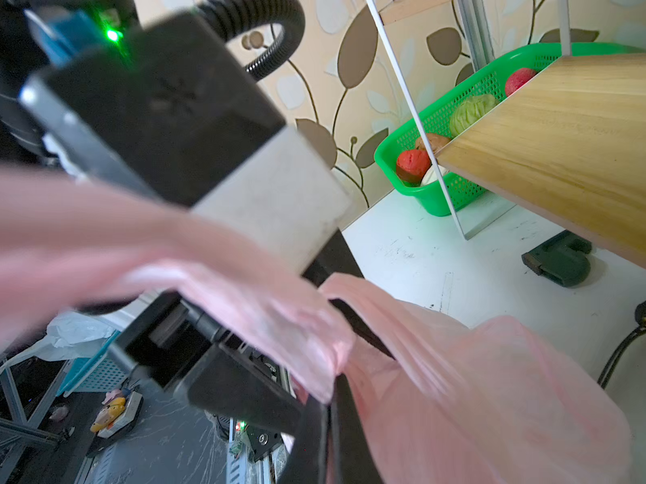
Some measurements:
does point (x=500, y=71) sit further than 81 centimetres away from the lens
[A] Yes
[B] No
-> [B] No
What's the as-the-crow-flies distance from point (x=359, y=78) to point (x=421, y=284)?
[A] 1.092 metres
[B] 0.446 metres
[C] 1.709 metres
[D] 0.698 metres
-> [B] 0.446 metres
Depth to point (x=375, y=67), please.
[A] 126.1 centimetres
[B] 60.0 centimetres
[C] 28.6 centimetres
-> [B] 60.0 centimetres
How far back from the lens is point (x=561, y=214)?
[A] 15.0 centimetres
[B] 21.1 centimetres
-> [B] 21.1 centimetres
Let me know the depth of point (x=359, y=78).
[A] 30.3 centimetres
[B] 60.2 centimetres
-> [B] 60.2 centimetres
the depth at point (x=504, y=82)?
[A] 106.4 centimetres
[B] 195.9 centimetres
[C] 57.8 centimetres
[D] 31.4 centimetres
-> [C] 57.8 centimetres
